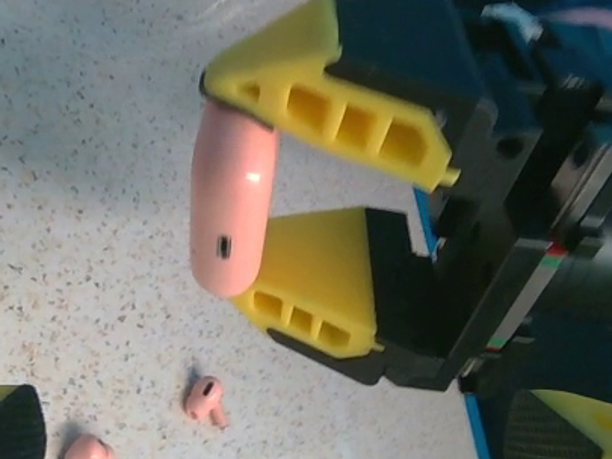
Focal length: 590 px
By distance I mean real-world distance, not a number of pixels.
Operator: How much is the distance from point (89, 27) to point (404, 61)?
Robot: Roughly 232 millimetres.
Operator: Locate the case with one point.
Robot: (233, 204)
